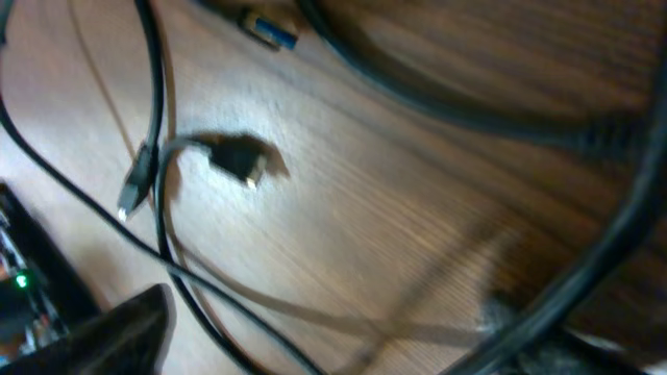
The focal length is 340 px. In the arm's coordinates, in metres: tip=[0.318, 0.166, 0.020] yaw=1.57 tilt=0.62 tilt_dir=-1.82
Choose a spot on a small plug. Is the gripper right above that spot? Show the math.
Small plug: pixel (140, 178)
Spot straight below the gripper: (385, 260)
Error right in the image ≈ -0.158 m
Error up in the image ≈ 0.008 m
Image right, in the arm's axes = (cos(yaw), sin(yaw)) = (cos(1.57), sin(1.57)) = (0.001, 1.000)
Image up, in the arm's axes = (-sin(yaw), cos(yaw)) = (-1.000, 0.001)
Move = error right * image right + error up * image up = -0.158 * (0.001, 1.000) + 0.008 * (-1.000, 0.001) = (-0.008, -0.158) m
Target = tip + move = (0.318, 0.166) + (-0.008, -0.158) = (0.310, 0.008) m
Length of the move = sqrt((-0.008)^2 + (-0.158)^2) = 0.158 m
Lined up (within 0.02 m)? 0.158 >= 0.02, so no
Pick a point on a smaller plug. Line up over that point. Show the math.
Smaller plug: pixel (237, 155)
Spot straight below the gripper: (385, 260)
Error right in the image ≈ -0.068 m
Error up in the image ≈ 0.032 m
Image right, in the arm's axes = (cos(yaw), sin(yaw)) = (cos(1.57), sin(1.57)) = (0.001, 1.000)
Image up, in the arm's axes = (-sin(yaw), cos(yaw)) = (-1.000, 0.001)
Move = error right * image right + error up * image up = -0.068 * (0.001, 1.000) + 0.032 * (-1.000, 0.001) = (-0.032, -0.068) m
Target = tip + move = (0.318, 0.166) + (-0.032, -0.068) = (0.286, 0.098) m
Length of the move = sqrt((-0.032)^2 + (-0.068)^2) = 0.075 m
Lined up already (within 0.02 m)? 0.075 >= 0.02, so no
